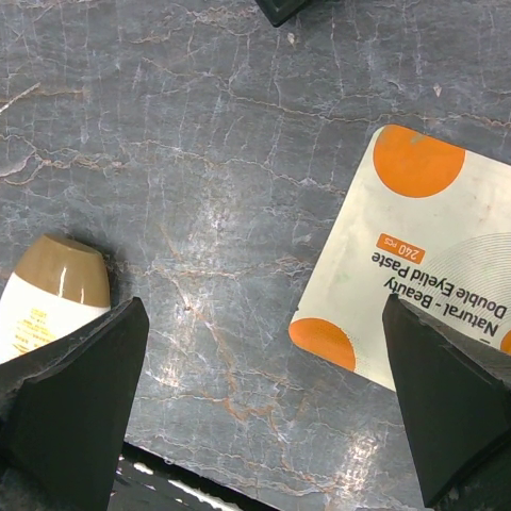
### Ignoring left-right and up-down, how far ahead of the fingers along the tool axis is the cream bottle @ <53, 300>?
0.044 meters

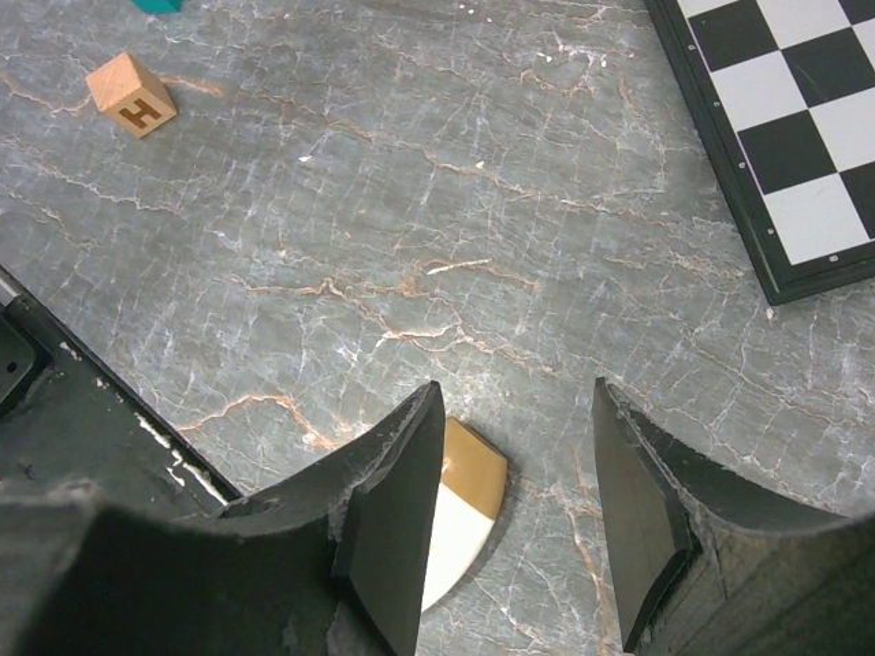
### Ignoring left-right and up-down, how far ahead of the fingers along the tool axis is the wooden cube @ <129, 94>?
0.238 meters

